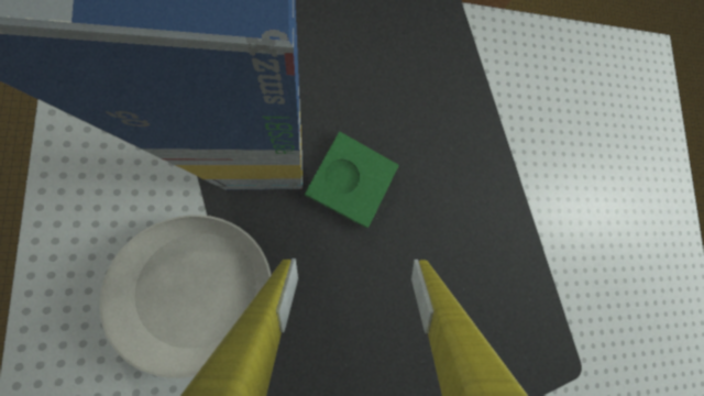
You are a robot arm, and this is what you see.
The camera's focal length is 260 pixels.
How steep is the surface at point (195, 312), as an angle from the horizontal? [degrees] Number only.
0

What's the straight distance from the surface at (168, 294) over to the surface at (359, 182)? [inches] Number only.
7.2

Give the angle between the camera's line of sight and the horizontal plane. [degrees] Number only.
78

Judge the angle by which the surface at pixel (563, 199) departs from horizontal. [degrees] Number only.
0

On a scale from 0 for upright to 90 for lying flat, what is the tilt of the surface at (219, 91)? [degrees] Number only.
0

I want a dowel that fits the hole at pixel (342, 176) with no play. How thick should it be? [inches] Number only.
1.3

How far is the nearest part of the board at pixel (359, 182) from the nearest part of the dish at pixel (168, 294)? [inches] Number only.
2.2

